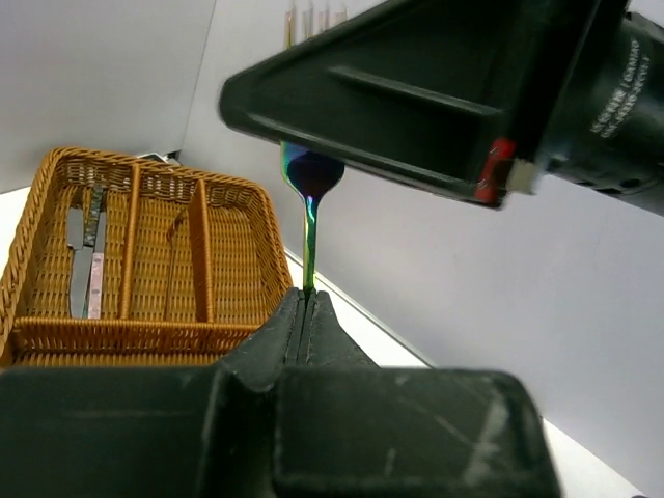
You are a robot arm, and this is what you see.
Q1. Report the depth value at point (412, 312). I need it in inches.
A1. I'd say 25.4 in.

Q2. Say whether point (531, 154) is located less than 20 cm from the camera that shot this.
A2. Yes

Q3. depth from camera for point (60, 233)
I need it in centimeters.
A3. Point (60, 233) sits about 48.5 cm away.

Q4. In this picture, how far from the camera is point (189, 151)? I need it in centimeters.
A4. Roughly 74.1 cm.

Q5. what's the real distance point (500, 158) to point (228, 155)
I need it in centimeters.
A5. 63.7 cm

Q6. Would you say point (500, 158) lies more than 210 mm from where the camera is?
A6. No

